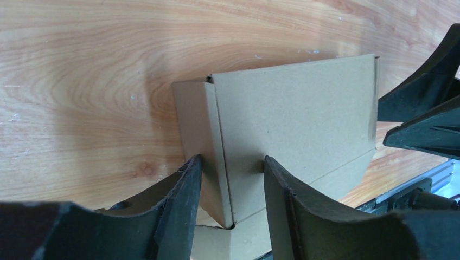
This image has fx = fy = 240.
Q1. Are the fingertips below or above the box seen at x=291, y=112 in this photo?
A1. Below.

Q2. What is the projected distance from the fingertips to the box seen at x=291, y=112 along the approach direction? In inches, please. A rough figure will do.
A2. 1

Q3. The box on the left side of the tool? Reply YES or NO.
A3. NO.

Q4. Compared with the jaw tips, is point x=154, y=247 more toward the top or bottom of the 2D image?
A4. Bottom.

